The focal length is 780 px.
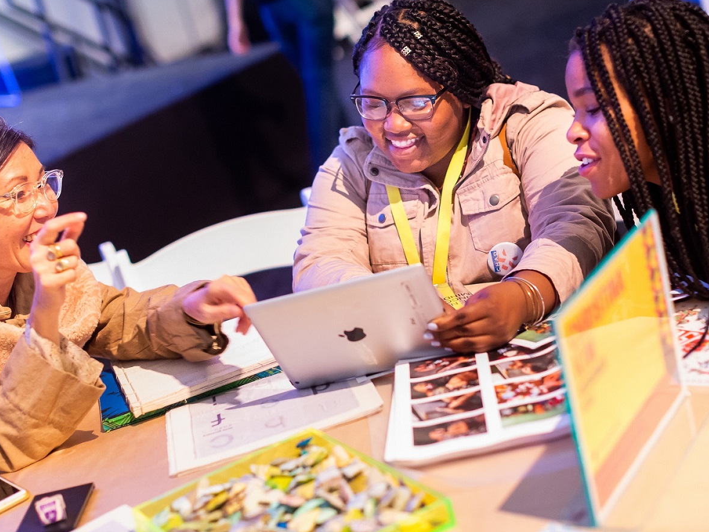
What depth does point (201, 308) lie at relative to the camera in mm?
1552

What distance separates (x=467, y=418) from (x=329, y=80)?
10.1 feet

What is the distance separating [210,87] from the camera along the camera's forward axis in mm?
3843

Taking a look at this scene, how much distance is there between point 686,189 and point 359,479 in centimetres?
76

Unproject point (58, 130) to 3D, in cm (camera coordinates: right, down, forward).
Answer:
(-126, -57, 330)

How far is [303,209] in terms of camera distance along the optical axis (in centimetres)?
228

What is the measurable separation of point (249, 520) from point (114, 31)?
2.98m

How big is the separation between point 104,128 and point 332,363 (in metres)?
2.51

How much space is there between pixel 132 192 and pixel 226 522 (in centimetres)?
294

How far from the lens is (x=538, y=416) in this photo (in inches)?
42.3

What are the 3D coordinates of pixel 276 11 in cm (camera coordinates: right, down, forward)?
(-37, -121, 374)

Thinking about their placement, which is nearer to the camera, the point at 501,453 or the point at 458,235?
the point at 501,453

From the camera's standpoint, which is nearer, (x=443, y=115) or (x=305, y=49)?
(x=443, y=115)

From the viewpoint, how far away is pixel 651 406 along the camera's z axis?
101 centimetres

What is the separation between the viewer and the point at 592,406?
2.79 ft

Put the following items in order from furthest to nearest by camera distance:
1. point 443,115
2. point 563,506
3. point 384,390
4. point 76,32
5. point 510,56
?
point 510,56 > point 76,32 > point 443,115 > point 384,390 > point 563,506

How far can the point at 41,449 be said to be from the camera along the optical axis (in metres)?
1.36

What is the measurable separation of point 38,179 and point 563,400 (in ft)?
3.75

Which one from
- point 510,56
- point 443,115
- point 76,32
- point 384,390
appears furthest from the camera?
point 510,56

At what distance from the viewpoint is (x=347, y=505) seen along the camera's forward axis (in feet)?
3.10

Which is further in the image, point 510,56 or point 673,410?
point 510,56

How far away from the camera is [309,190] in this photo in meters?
2.22

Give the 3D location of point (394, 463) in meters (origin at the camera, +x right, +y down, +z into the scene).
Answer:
(0.06, 0.27, 1.07)
